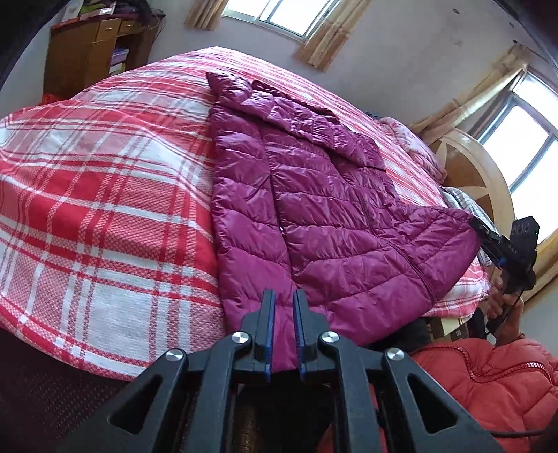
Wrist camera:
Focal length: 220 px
Tell which is farther away: pixel x=218, y=164 or pixel x=243, y=311.
[a] pixel x=243, y=311
[b] pixel x=218, y=164
Answer: [b]
Find which of pixel x=153, y=146 and pixel x=248, y=97 lies farther from the camera.
[a] pixel x=248, y=97
[b] pixel x=153, y=146
Answer: [a]
Find the real distance, not the image one, between pixel x=243, y=311 and pixel x=218, y=164.
[a] 6 inches
[b] 4 inches
Answer: [a]
What's the length of the vector from pixel x=153, y=146 to pixel x=439, y=161?
[a] 76 inches
[b] 191 inches
[c] 48 inches
[d] 121 inches
Answer: [a]
Does pixel x=243, y=343 appear deeper in the image than pixel x=439, y=161?
[a] Yes
[b] No
Answer: [b]
